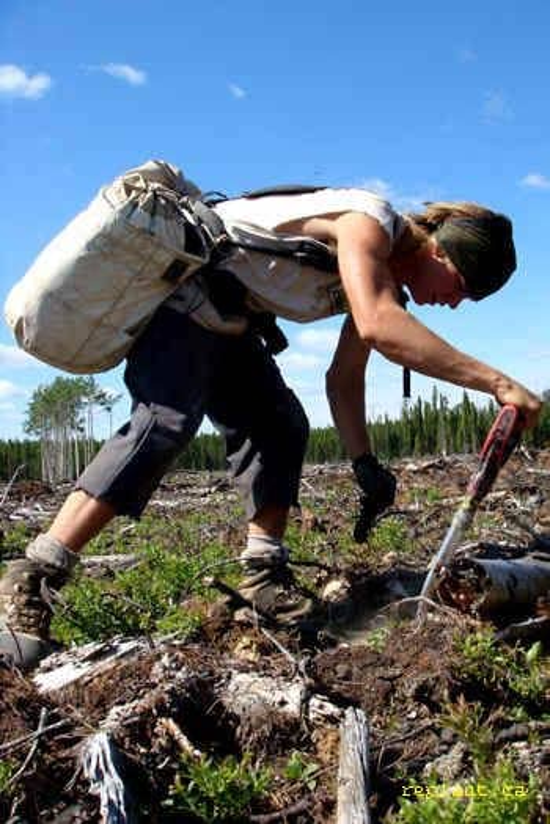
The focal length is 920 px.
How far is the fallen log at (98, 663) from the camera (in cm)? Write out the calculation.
Edges: (33, 683), (145, 638)
Actual size ~ 34.3 cm
Size in pixels = sqrt((145 - 33)**2 + (683 - 638)**2) = 121 px
Distance from the camera = focal length * actual size / size in pixels = 920 * 34.3 / 121 = 260.8 cm
